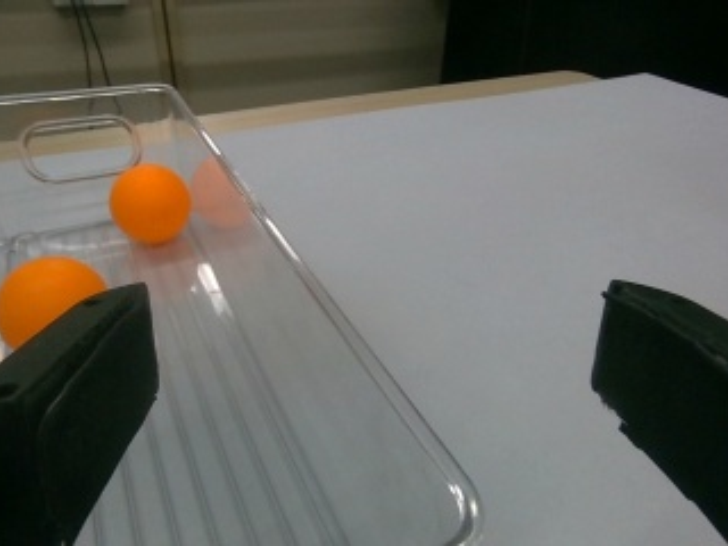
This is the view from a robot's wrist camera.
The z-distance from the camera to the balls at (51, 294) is 7 inches.
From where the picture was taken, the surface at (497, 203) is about 13 inches away.
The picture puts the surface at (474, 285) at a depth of 10 inches.
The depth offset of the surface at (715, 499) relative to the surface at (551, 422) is -5 inches.
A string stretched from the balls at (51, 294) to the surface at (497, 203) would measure 10 inches.
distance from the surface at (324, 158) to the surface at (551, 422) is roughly 10 inches
